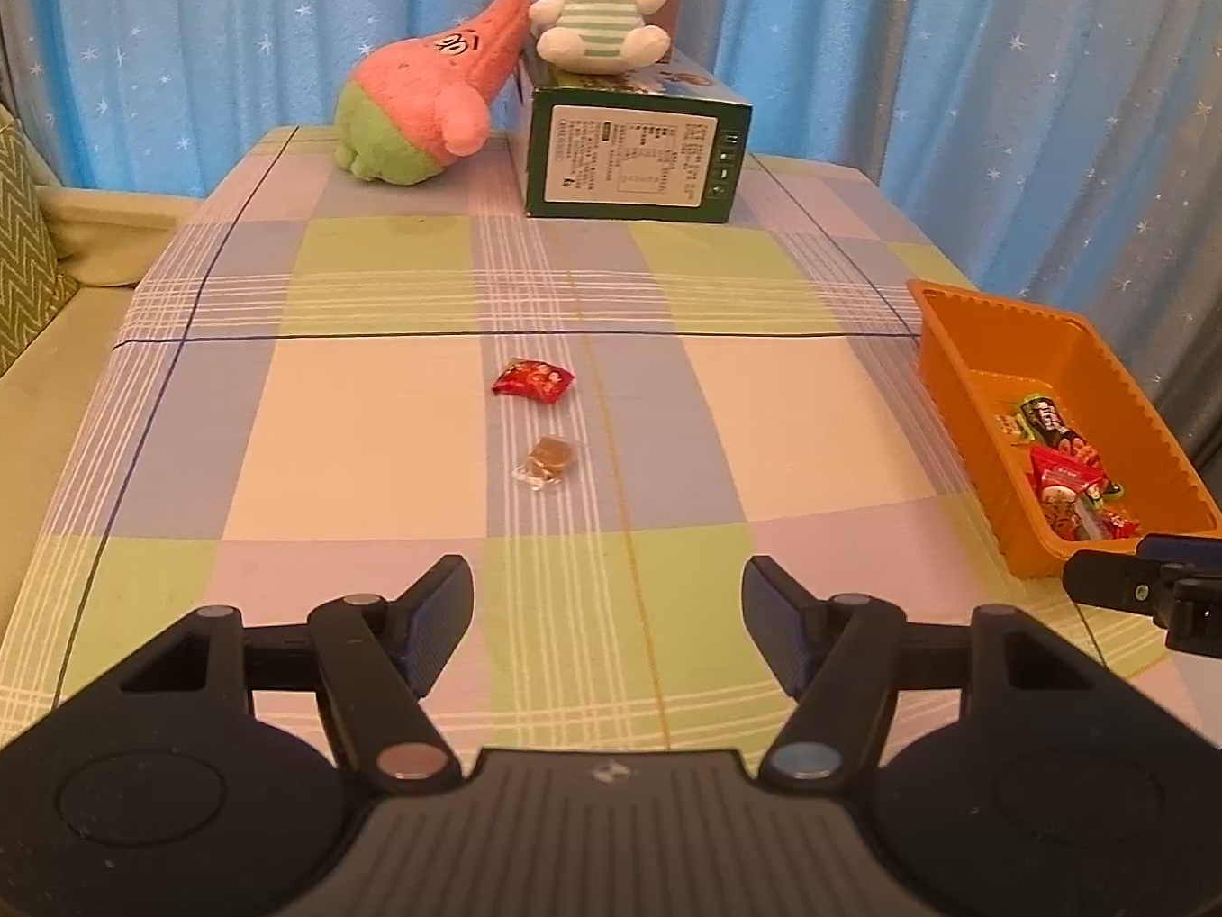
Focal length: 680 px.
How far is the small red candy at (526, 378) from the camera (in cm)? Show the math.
Physical size ≈ 4.3 cm
Edges: (501, 374), (568, 387)
Apparent size = √((568 − 501)² + (387 − 374)²) = 68 px
Distance = focal length × physical size / apparent size = 680 × 4.3 / 68 = 43.0 cm
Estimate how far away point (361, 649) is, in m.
0.08
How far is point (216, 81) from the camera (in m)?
0.90
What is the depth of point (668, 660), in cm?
30.8
